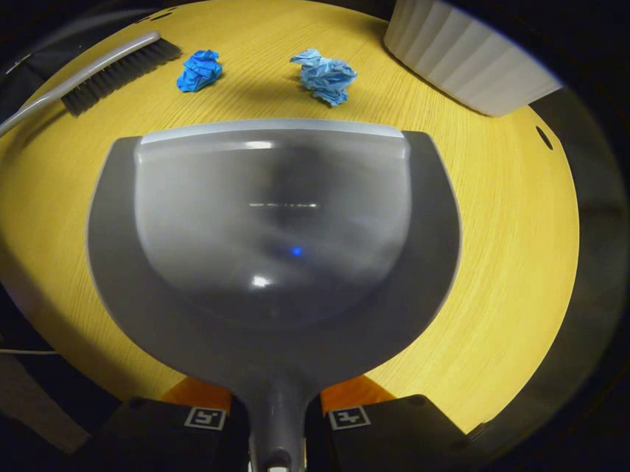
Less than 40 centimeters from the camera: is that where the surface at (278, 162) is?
Yes
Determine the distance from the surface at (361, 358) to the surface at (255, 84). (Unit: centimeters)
Around 23.9 centimeters
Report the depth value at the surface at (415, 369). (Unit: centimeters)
Around 15.7 centimeters
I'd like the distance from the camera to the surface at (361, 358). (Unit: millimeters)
Around 105 millimeters
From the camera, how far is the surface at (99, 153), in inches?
Around 5.2 inches
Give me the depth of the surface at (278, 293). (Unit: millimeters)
Around 143 millimeters
